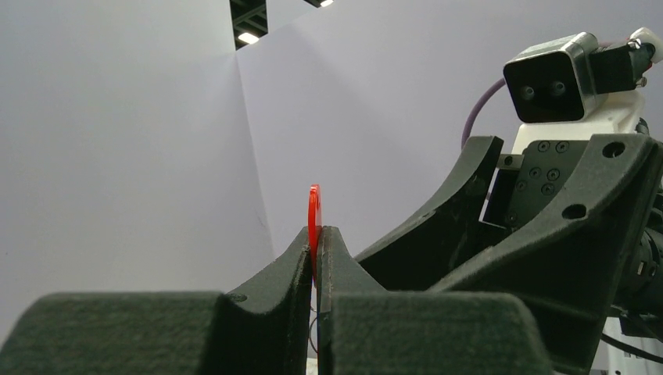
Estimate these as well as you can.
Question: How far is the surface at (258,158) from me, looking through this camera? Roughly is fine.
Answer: Seen from the camera, the surface at (258,158) lies at a depth of 104 centimeters.

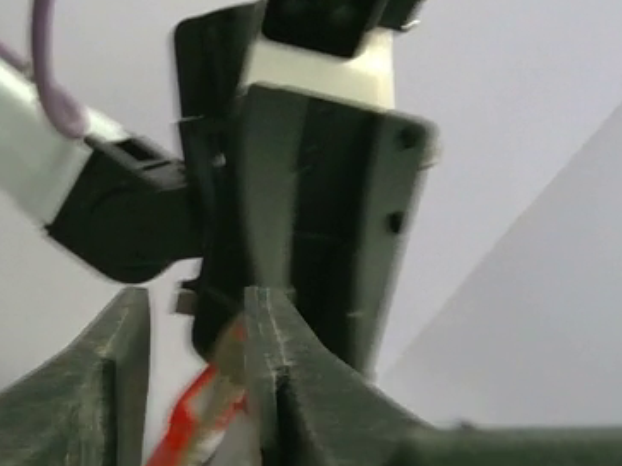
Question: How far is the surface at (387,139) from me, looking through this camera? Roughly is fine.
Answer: Seen from the camera, the surface at (387,139) lies at a depth of 27 centimeters.

